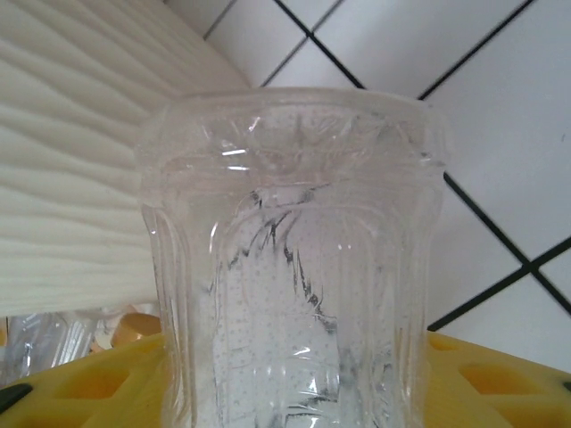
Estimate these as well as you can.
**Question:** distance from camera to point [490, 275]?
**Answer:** roughly 16.0 centimetres

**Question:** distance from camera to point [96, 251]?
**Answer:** roughly 17.4 centimetres

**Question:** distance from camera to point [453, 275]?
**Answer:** roughly 16.8 centimetres

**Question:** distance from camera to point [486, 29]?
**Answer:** roughly 18.1 centimetres

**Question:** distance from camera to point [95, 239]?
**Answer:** roughly 17.0 centimetres

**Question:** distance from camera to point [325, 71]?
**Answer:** roughly 23.5 centimetres

